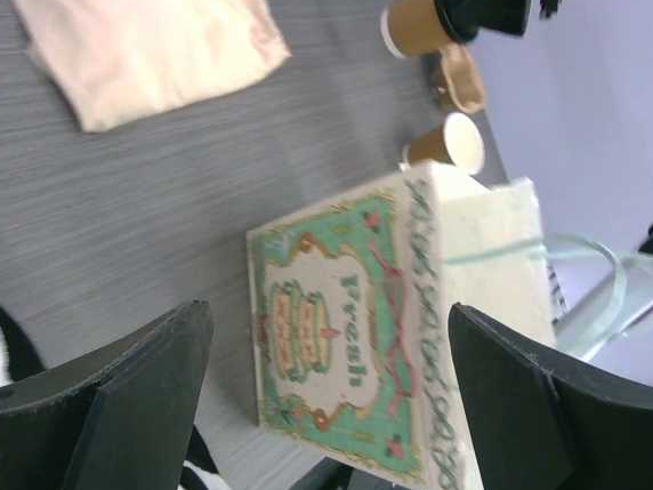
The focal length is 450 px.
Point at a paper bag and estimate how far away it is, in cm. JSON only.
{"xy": [354, 289], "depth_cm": 34.2}
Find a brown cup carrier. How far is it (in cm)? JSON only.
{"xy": [458, 85], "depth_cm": 78.3}
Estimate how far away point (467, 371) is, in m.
0.127
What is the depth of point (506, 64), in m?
0.845
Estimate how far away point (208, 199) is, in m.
0.470
